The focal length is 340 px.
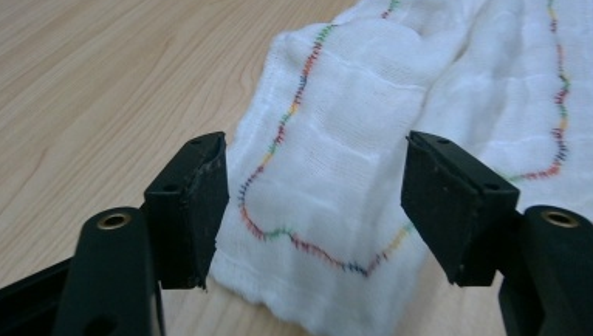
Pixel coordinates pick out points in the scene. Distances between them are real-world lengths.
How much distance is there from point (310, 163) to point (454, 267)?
4.41 inches

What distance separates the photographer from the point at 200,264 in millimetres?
81

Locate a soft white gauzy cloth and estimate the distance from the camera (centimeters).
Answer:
(431, 112), 20.1 centimeters

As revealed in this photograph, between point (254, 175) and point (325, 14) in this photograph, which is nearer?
point (254, 175)

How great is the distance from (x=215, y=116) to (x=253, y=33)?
0.265 ft

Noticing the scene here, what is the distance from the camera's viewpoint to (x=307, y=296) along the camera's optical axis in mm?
151

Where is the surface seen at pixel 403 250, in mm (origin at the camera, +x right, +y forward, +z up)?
(51, 160, -39)

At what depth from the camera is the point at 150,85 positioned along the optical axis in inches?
8.79

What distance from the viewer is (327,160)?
0.613 ft

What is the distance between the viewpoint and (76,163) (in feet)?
0.634

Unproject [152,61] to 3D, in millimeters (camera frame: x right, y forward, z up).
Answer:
(-102, 236, 76)

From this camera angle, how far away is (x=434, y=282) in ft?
0.497

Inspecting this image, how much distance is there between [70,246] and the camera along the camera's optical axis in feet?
0.547

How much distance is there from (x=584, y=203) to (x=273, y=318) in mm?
163

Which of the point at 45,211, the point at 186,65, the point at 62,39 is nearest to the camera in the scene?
the point at 45,211

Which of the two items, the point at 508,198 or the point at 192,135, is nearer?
the point at 508,198

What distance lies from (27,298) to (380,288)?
0.421ft

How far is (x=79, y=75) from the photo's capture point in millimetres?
231
